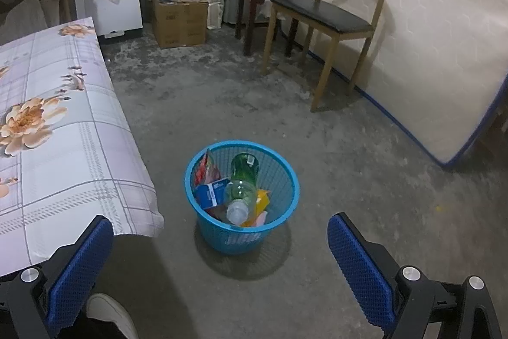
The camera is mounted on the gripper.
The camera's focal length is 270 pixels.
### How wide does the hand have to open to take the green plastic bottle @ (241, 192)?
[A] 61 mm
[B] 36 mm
A

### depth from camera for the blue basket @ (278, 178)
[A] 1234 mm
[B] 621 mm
B

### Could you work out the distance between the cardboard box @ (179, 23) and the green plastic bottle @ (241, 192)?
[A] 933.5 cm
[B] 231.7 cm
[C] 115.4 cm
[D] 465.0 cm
C

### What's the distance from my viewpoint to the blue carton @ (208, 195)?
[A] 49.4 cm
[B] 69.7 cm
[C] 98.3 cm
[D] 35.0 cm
A

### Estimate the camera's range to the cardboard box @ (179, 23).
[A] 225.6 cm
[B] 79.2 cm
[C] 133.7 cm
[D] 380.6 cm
C

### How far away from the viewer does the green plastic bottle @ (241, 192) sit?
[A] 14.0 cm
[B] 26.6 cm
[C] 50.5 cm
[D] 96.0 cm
C

